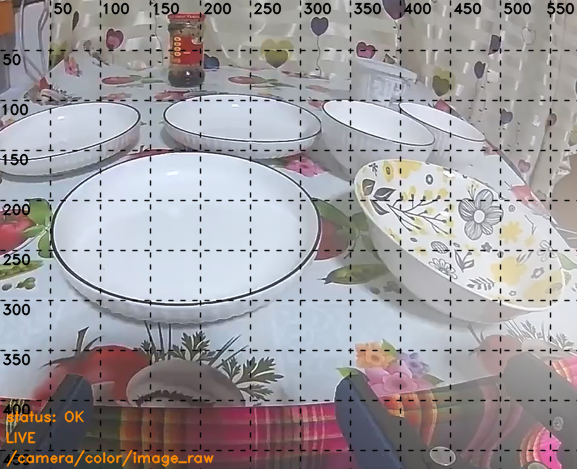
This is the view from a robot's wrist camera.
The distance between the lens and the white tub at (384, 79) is 54.7 cm.
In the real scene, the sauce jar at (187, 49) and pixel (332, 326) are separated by 54.0 cm, point to point.
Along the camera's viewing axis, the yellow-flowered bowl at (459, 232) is 31.2 cm out.
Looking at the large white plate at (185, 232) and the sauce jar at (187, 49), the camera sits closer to the large white plate.
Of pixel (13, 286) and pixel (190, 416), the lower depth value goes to pixel (190, 416).
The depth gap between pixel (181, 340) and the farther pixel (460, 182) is 12.9 cm.
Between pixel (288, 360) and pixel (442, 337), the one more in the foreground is pixel (288, 360).
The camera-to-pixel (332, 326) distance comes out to 21.3 cm.
